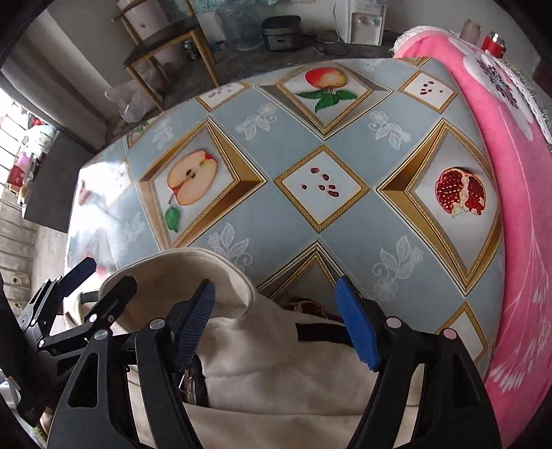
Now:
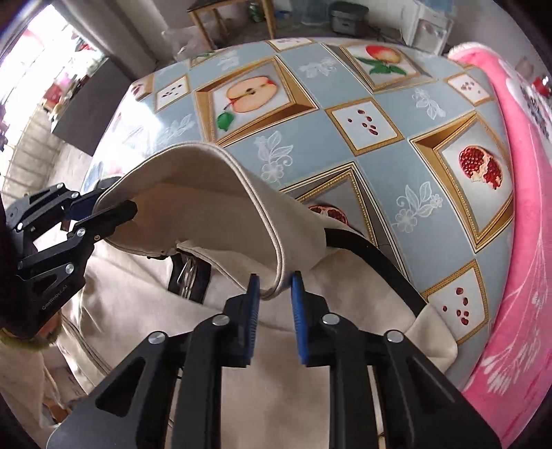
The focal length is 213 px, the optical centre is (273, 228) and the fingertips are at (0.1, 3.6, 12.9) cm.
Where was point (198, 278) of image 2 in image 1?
[196, 381]
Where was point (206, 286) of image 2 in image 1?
[205, 389]
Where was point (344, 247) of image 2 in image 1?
[324, 341]
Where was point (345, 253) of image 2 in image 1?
[326, 345]
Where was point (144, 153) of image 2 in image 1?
[108, 263]
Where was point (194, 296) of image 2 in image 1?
[198, 400]
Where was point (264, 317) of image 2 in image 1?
[266, 407]
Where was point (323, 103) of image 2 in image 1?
[270, 171]
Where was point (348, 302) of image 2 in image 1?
[339, 381]
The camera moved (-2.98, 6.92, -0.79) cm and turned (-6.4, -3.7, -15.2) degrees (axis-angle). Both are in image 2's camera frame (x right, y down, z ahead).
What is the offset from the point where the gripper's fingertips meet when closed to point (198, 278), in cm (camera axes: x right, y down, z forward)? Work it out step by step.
Same point in image 1: (196, 381)
Lens distortion: too large to triangulate
Depth by eye ≈ 18.7 cm
Right of the camera ≈ -7.0 cm
Down from the camera ≈ 4.7 cm
From the fingertips = (right, down, depth) − fingertips = (-7.0, 4.7, 18.7) − (0.1, 3.6, 12.9) = (-7.1, 1.1, 5.8) cm
Would closing now pinch that exact spot? no
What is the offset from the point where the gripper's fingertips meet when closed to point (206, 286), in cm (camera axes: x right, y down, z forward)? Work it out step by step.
Same point in image 1: (205, 389)
Lens distortion: too large to triangulate
Depth by eye ≈ 18.4 cm
Right of the camera ≈ -6.2 cm
Down from the camera ≈ 5.4 cm
From the fingertips = (right, down, depth) − fingertips = (-6.2, 5.4, 18.4) − (0.1, 3.6, 12.9) = (-6.3, 1.8, 5.5) cm
Would closing now pinch that exact spot? no
